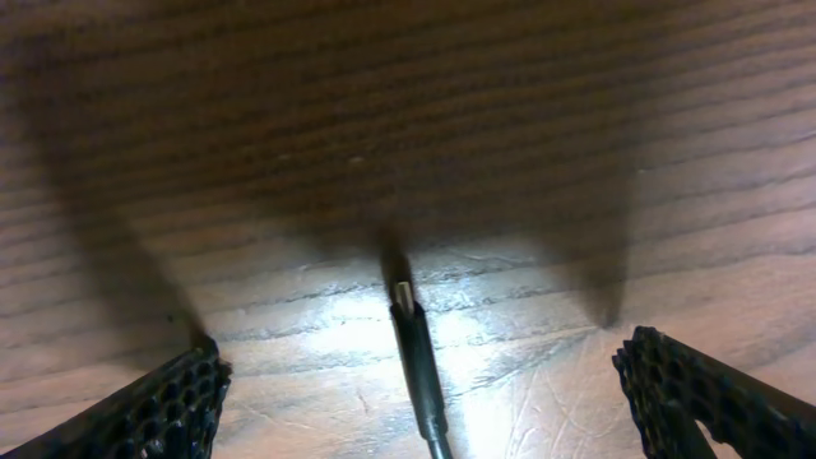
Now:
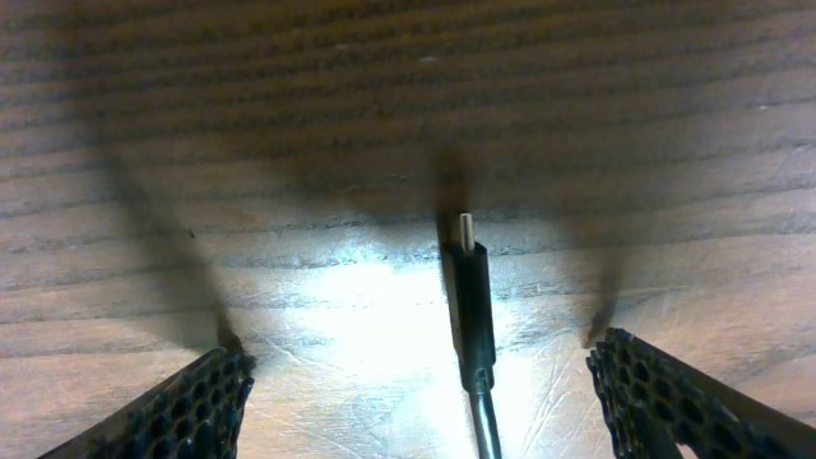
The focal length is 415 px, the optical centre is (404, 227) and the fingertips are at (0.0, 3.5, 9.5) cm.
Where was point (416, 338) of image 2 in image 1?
[382, 391]
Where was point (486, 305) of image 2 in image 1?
[428, 360]
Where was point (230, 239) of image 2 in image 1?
[204, 319]
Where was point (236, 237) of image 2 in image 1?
[209, 317]
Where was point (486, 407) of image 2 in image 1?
[443, 451]
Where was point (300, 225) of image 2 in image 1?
[264, 301]
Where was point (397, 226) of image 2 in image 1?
[350, 294]
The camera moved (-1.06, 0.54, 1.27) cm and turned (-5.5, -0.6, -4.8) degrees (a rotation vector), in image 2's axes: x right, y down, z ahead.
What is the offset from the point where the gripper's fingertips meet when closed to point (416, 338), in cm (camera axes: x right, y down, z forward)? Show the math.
Match in image 1: (382, 391)
Lens distortion: small
Without the rotation = (382, 391) rotated by (5.5, 0.6, 4.8) degrees = (375, 344)
Parallax in x = 375 - 416 = -41 px
Pixels from centre = 375 - 404 = -29 px
Depth = (focal length * move right - pixels from centre * move ahead) / parallax = (415 * (-1.06) - (-29) * 1.27) / (-41) = (-439.9 - (-36.83)) / (-41) = -403.07 / (-41) = 9.8 cm
Right of the camera = (x - centre x) * depth / focal length = (416 - 404) * 9.8 / 415 = 0.3 cm
Down from the camera = (y - centre y) * depth / focal length = (338 - 227) * 9.8 / 415 = 2.6 cm
Offset = (right, down, depth) - fingertips = (0.3, 2.6, 9.8) - (0.0, 3.5, 9.5) = (0.3, -0.9, 0.3) cm
Between the fingers? maybe
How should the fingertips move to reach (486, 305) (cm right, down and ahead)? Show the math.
Match in image 1: (428, 360)
Lens distortion: small
Without the rotation = (428, 360) rotated by (5.5, 0.6, 4.8) degrees = (422, 319)
Parallax in x = 422 - 486 = -64 px
Pixels from centre = 422 - 404 = 18 px
Depth = (focal length * move right - pixels from centre * move ahead) / parallax = (415 * (-1.06) - 18 * 1.27) / (-64) = (-439.9 - 22.86) / (-64) = -462.76 / (-64) = 7.2 cm
Right of the camera = (x - centre x) * depth / focal length = (486 - 404) * 7.2 / 415 = 1.4 cm
Down from the camera = (y - centre y) * depth / focal length = (305 - 227) * 7.2 / 415 = 1.4 cm
Offset = (right, down, depth) - fingertips = (1.4, 1.4, 7.2) - (0.0, 3.5, 9.5) = (1.4, -2.1, -2.3) cm
Between the fingers? no
